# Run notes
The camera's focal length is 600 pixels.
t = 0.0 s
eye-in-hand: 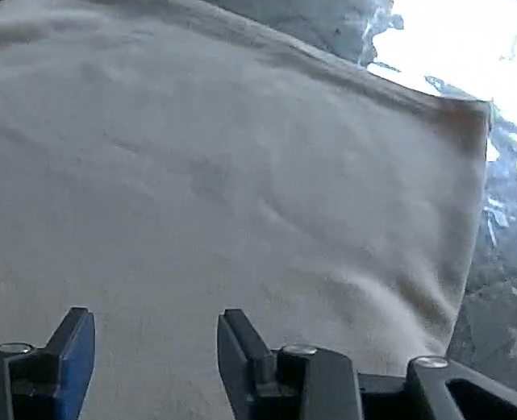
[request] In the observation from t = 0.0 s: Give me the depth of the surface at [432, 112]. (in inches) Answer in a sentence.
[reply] The surface at [432, 112] is at a depth of 12.5 inches.
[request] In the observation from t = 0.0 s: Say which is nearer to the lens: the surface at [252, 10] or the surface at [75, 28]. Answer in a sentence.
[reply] Between the surface at [75, 28] and the surface at [252, 10], the nearer to the camera turns out to be the surface at [75, 28].
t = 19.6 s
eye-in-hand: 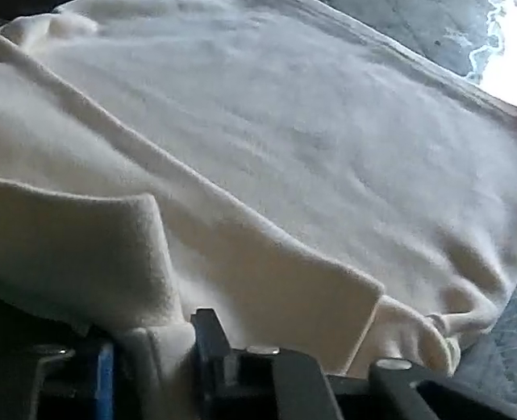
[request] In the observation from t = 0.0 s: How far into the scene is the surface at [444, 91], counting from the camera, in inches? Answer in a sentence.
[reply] The camera depth at the surface at [444, 91] is 14.1 inches.
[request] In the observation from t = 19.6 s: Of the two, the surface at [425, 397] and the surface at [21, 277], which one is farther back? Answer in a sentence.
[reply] Of the surface at [425, 397] and the surface at [21, 277], the more remote from the camera is the surface at [21, 277].
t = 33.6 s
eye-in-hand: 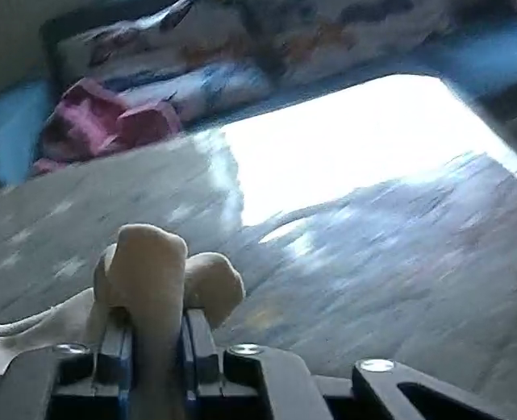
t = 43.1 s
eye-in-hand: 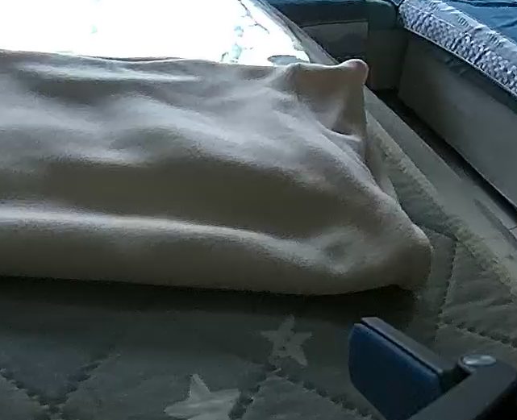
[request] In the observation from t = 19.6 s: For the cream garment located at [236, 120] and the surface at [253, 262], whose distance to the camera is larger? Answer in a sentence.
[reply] Between the cream garment located at [236, 120] and the surface at [253, 262], the one lying at greater depth is the cream garment located at [236, 120].
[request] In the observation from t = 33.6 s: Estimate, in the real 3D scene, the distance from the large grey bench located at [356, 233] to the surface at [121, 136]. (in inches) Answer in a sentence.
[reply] The Euclidean distance from the large grey bench located at [356, 233] to the surface at [121, 136] measures 46.8 inches.
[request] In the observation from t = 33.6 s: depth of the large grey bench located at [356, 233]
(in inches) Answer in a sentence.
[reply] The z-distance from the camera to the large grey bench located at [356, 233] is 15.8 inches.
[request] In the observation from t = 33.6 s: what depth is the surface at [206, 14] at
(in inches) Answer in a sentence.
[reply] The depth of the surface at [206, 14] is 69.7 inches.
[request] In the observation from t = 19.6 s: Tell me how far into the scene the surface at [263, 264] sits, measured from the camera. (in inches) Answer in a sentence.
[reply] The surface at [263, 264] is at a depth of 7.1 inches.
